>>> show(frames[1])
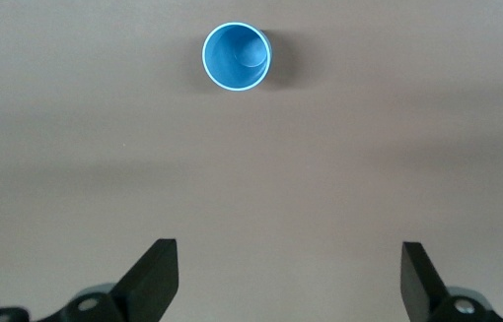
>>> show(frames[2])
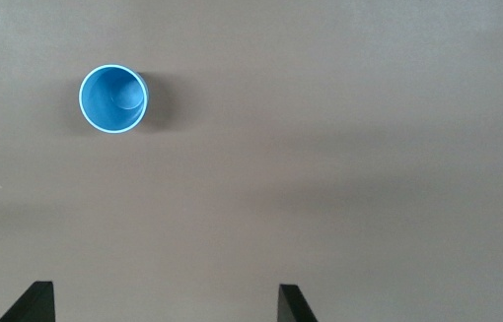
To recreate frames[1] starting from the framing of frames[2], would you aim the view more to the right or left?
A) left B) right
A
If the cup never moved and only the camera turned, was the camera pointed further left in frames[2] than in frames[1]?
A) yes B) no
B
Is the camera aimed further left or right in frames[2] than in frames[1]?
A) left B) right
B
